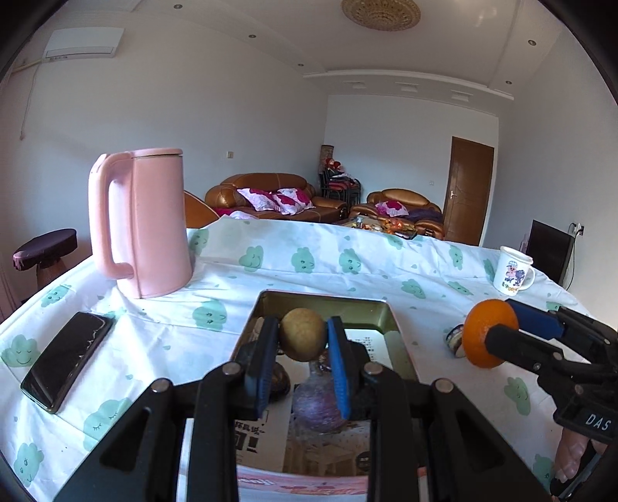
i need the depth for the tin tray @ (402,344)
Give it in inches.
=> Somewhere near 7.8in.
Is the gap between the camera and the spot at (168,135) smaller than 200in? Return a boolean.
=> True
Is the spot at (201,311) less than 20in out from the lens? Return a boolean.
=> True
hey which is further back, the spot at (221,150) or the spot at (382,451)
=> Looks like the spot at (221,150).
Say which is nearer to the lens: the spot at (274,241) or the spot at (451,368).
=> the spot at (451,368)
Calculate the distance from the spot at (451,368) to the tin tray @ (402,344). Give it in inches.
=> About 3.7in.
What's the range from the camera to the spot at (404,166)? Give it in inches.
=> That's 153.8in.
How much is the distance from the spot at (404,166) to the spot at (168,135)? Give it in inches.
=> Straight line: 153.9in.
